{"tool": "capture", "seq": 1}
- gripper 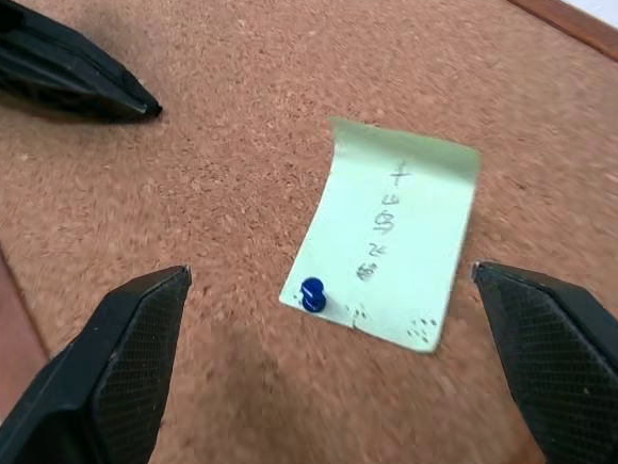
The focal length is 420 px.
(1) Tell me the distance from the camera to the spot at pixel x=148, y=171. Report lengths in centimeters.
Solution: 16.3 cm
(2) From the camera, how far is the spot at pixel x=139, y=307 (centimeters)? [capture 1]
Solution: 7.4 cm
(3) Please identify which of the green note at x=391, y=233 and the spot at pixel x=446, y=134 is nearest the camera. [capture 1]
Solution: The green note at x=391, y=233
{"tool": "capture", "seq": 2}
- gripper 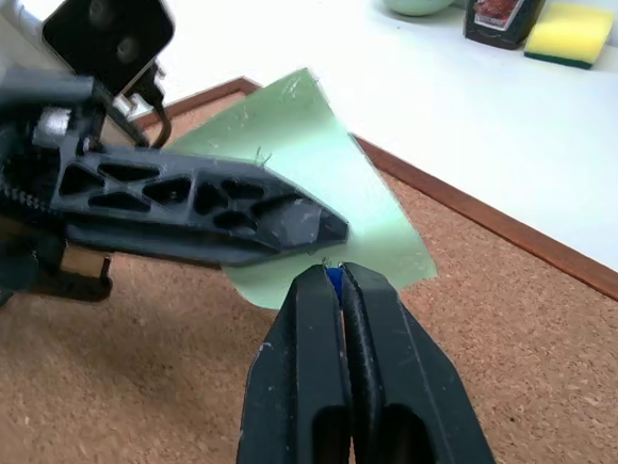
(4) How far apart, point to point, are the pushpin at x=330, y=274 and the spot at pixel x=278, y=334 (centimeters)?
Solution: 2.4 cm
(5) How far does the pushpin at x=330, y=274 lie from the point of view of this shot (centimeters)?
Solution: 9.2 cm
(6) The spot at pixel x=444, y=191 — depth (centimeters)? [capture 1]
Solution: 16.0 cm
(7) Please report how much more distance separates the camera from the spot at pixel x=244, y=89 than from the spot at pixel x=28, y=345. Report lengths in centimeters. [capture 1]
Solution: 6.1 cm
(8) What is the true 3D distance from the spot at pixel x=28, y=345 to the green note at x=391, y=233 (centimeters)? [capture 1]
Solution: 12.5 cm
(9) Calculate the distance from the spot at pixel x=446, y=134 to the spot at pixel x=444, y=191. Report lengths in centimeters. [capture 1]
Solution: 2.9 cm
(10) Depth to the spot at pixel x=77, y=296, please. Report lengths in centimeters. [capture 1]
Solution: 13.5 cm
